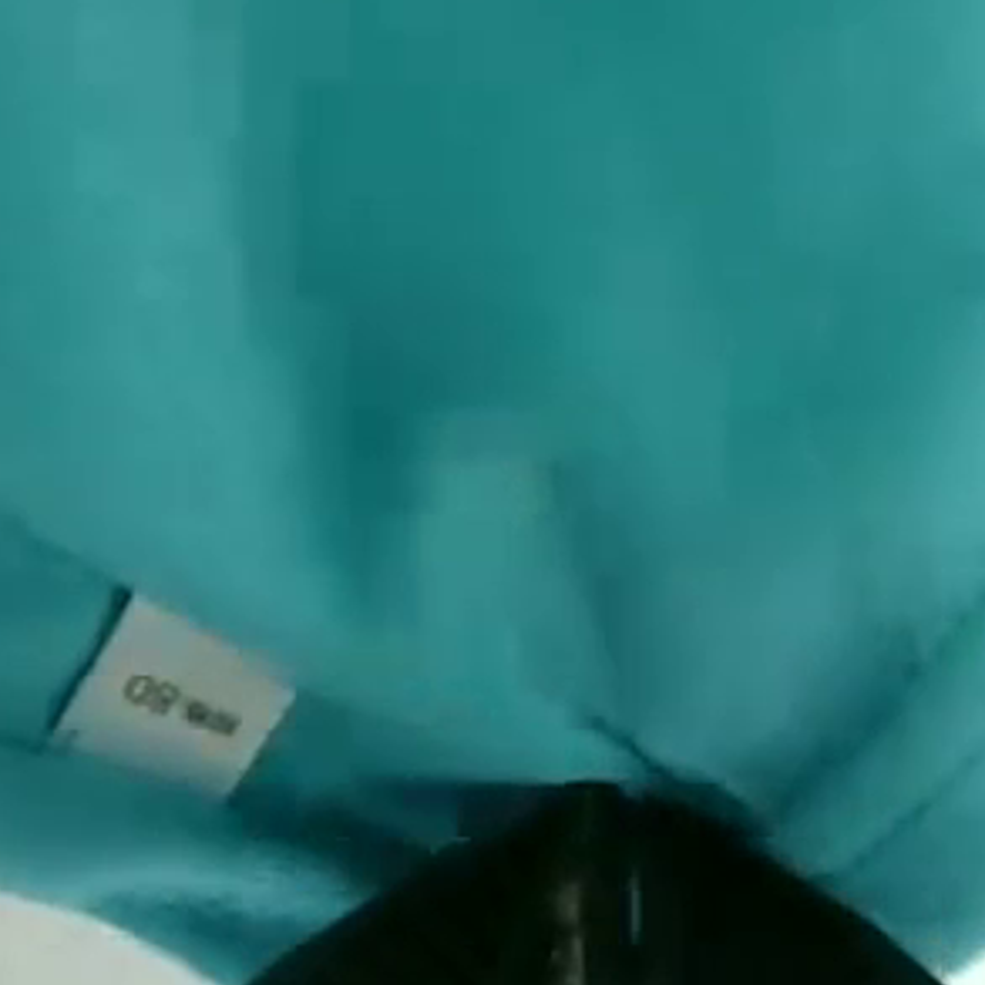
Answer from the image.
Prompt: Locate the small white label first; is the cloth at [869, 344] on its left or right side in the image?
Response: right

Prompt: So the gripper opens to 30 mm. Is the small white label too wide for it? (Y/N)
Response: N

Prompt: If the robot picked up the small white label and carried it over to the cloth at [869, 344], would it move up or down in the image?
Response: up

